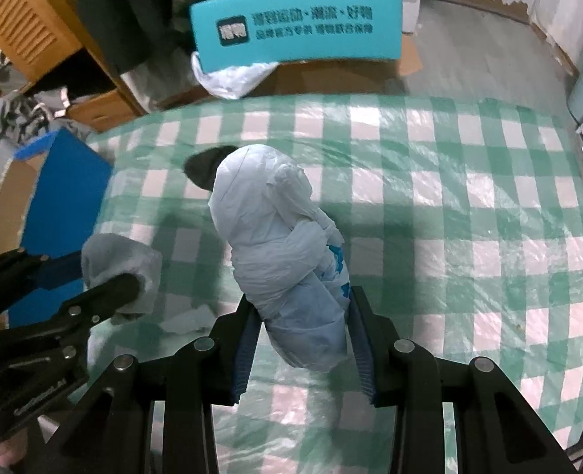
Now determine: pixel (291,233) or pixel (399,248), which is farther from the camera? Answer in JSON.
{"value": "pixel (399,248)"}
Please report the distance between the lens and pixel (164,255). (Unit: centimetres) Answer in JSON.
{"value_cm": 27.2}
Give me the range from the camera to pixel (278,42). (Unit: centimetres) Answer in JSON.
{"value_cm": 36.4}
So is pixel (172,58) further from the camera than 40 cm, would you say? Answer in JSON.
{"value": true}
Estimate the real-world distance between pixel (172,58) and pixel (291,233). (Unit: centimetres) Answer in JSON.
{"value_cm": 83.7}
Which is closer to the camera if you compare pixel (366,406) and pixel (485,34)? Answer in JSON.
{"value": "pixel (366,406)"}
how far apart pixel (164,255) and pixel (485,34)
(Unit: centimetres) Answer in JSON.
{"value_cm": 146.9}
